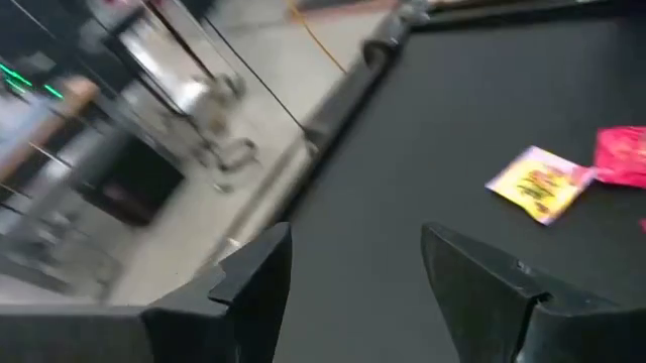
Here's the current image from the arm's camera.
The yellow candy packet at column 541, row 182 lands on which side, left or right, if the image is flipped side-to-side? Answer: left
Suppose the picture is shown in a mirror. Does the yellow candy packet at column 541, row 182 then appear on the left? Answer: yes
